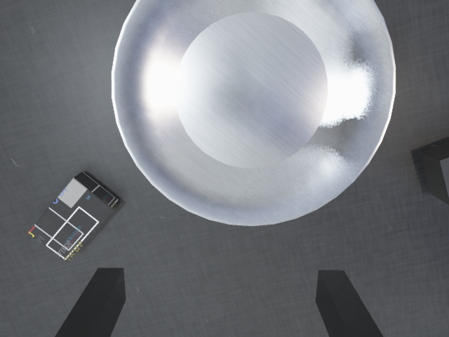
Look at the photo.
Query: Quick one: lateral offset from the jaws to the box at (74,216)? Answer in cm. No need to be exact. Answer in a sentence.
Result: The side offset from the fingertips to the box at (74,216) works out to 14 centimetres left.
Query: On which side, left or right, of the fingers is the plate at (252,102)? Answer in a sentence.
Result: Measured against the claw, the plate at (252,102) lies right.
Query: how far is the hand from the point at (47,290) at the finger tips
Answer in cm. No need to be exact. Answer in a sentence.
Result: From the end effector fingertips to the point at (47,290) it is 34 centimetres.
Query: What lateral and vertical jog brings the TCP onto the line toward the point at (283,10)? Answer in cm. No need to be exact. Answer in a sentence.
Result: Centering the claw on the point at (283,10) means moving it 5 centimetres right and 10 centimetres up.
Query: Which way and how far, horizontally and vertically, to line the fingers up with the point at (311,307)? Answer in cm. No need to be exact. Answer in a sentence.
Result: Aiming the tool tip at the point at (311,307) without moving forward requires 9 centimetres right and 18 centimetres down.
